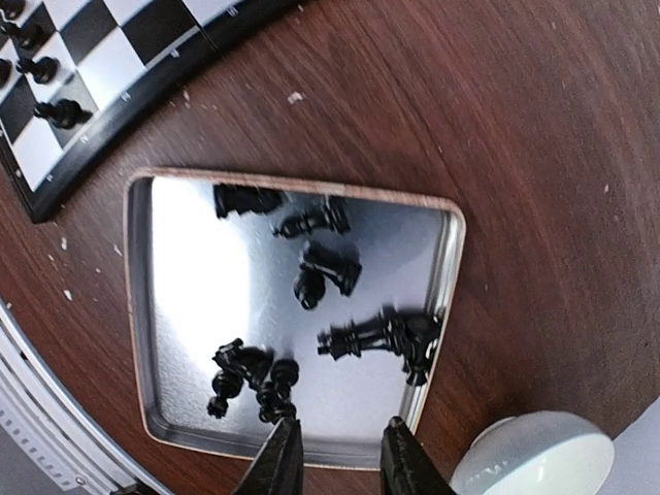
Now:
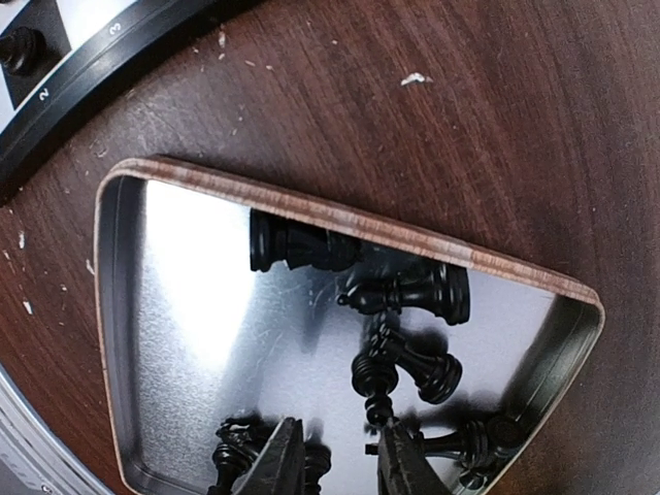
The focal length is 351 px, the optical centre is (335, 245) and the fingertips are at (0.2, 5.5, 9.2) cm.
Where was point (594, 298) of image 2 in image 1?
[448, 206]
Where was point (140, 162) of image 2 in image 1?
[149, 169]
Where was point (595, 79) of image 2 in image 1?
[419, 64]
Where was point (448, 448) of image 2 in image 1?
[377, 338]
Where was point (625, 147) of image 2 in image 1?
[457, 103]
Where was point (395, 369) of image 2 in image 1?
[322, 278]
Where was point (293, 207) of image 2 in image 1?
[235, 179]
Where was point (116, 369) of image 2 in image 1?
[137, 325]
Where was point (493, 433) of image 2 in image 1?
[410, 322]
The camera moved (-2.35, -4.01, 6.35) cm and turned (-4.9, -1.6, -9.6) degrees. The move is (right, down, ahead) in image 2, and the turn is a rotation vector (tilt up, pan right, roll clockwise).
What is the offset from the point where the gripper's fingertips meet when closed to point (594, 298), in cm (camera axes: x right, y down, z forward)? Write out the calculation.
Match in image 1: (448, 206)
Lens distortion: too large to triangulate
Depth ≈ 9.3 cm
Right of the camera ≈ 8.5 cm
Down from the camera ≈ 1.8 cm
Offset = (right, down, depth) − fingertips = (8.5, 1.8, 9.3) − (0.2, 5.5, 9.2) = (8.3, -3.7, 0.1) cm
Between the fingers? no
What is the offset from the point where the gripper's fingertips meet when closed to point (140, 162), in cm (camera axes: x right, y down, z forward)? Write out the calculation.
Match in image 1: (149, 169)
Lens distortion: too large to triangulate
Depth ≈ 8.6 cm
Right of the camera ≈ -5.4 cm
Down from the camera ≈ -2.3 cm
Offset = (right, down, depth) − fingertips = (-5.4, -2.3, 8.6) − (0.2, 5.5, 9.2) = (-5.6, -7.8, -0.6) cm
Between the fingers? no
